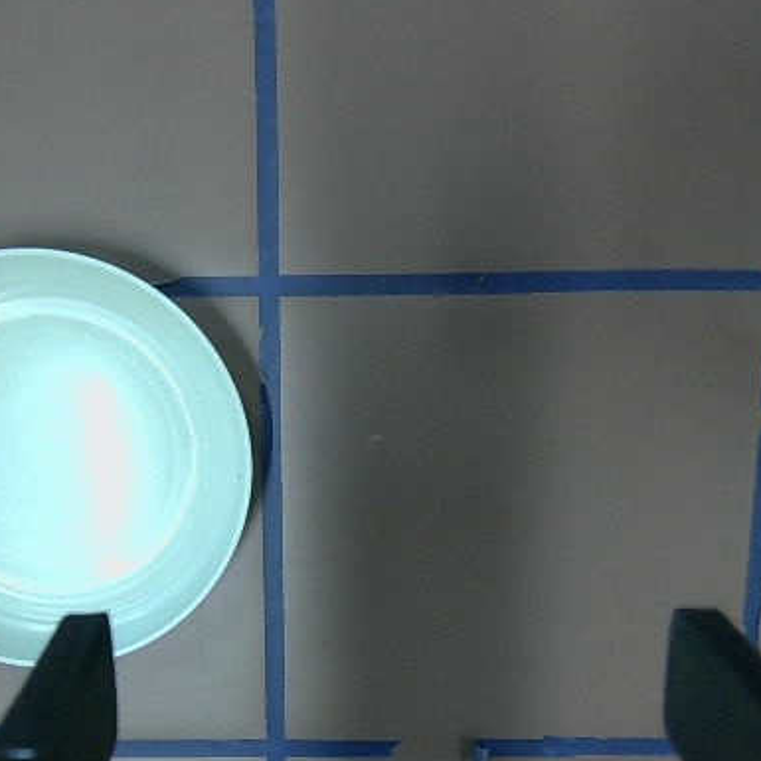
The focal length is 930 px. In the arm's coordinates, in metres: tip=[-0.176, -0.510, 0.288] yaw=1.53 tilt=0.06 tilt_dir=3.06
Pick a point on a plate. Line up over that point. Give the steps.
Plate: at (40, 459)
Going straight down, the gripper lands at: (358, 407)
Gap right in the image ~ -0.152 m
Gap up in the image ~ -0.022 m
Image right, in the arm's axes = (cos(yaw), sin(yaw)) = (cos(1.53), sin(1.53)) = (0.041, 0.999)
Image up, in the arm's axes = (-sin(yaw), cos(yaw)) = (-0.999, 0.041)
Move = gap right * image right + gap up * image up = -0.152 * (0.041, 0.999) + (-0.022) * (-0.999, 0.041) = (0.016, -0.153) m
Target = tip + move = (-0.176, -0.510) + (0.016, -0.153) = (-0.160, -0.663) m
Distance to move = sqrt(0.016**2 + (-0.153)**2) = 0.154 m
Lined up to begin with (within 0.02 m)? 0.154 >= 0.02, so no
